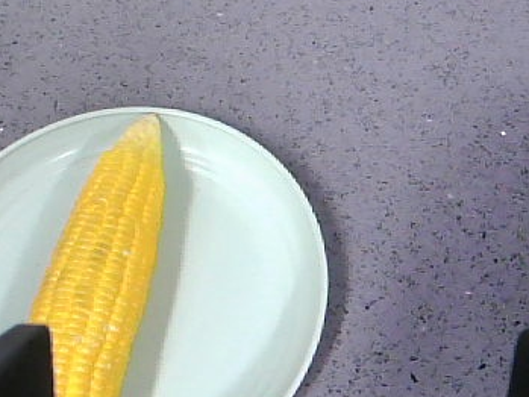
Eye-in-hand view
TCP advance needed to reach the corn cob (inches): 7.4
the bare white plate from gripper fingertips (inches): 9.6
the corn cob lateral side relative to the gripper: left
